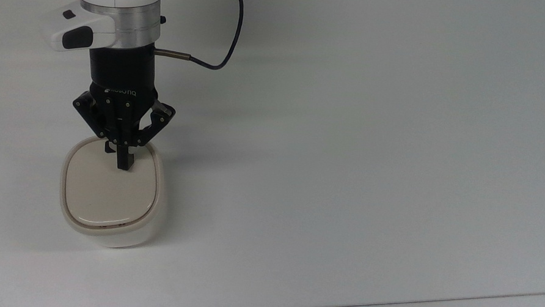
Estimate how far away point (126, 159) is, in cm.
69.1
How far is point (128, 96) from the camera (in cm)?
64.9
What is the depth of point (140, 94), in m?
0.64
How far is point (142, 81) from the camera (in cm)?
62.5
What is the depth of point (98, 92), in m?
0.66
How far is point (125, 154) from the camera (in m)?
0.69
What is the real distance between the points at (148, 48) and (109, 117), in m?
0.10
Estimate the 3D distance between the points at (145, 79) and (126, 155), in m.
0.12
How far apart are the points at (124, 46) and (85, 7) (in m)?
0.06
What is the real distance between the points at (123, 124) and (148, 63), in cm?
8.9
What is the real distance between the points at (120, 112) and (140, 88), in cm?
5.3
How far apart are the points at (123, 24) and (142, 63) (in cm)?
5.7
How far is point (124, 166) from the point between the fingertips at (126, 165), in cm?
1.3
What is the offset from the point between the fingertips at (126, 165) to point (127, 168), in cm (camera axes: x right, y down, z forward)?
0.4, 0.2, -1.2
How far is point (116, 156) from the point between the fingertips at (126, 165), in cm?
2.0
